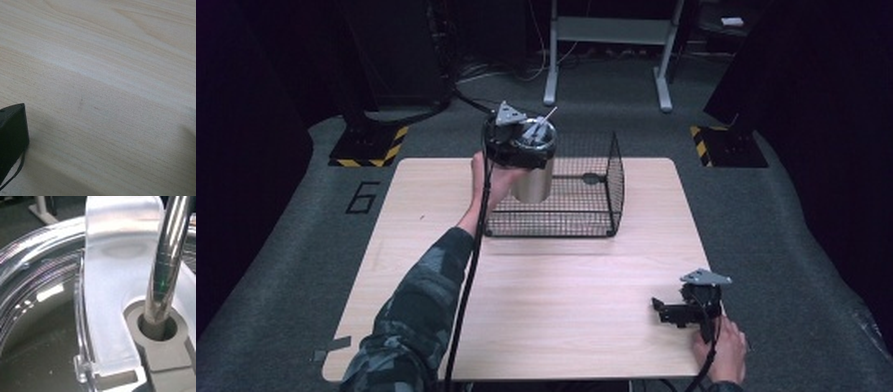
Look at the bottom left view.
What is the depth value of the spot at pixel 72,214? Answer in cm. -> 209.2 cm
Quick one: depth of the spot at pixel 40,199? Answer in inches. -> 79.1 in
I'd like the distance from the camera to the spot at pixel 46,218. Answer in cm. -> 200.3 cm
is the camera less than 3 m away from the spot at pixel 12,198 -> yes
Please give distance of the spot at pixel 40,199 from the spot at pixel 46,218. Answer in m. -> 0.117 m
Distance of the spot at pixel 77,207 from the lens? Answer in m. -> 2.178 m
